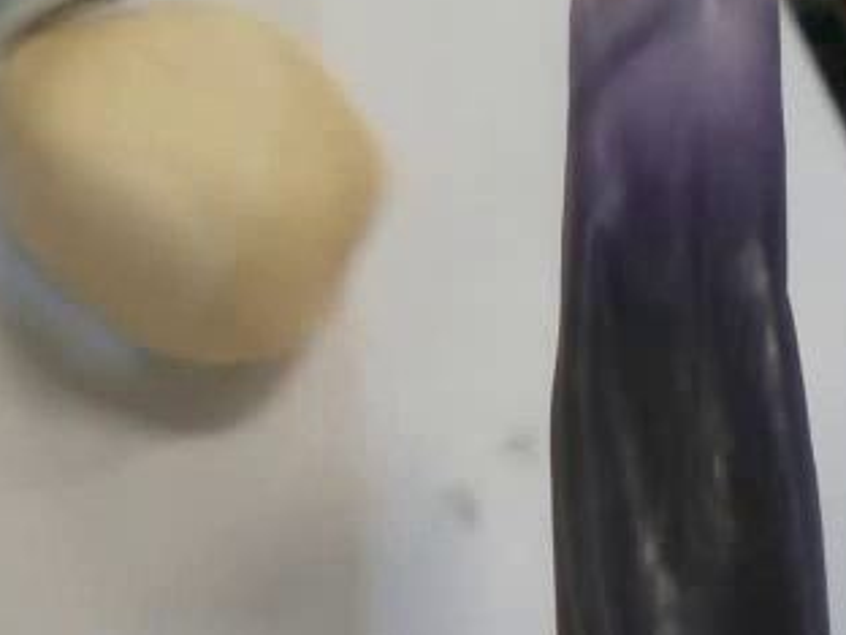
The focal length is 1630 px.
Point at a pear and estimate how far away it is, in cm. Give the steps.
Position in the image: (183, 172)
Opposite edges: (16, 41), (337, 282)
Apparent size = √((337 − 16)² + (282 − 41)²) = 401 px
Physical size ≈ 8.7 cm
Distance from the camera = focal length × physical size ÷ apparent size = 1630 × 8.7 ÷ 401 = 35.4 cm
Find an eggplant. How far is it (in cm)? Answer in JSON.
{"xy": [698, 478], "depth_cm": 17.4}
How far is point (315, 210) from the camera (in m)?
0.355
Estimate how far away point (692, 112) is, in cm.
18.3
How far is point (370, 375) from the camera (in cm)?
38.7
